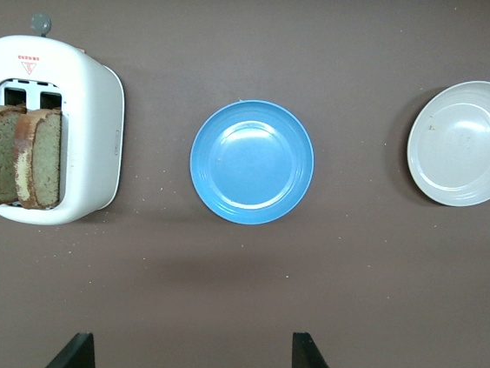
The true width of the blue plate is 19.6 cm.
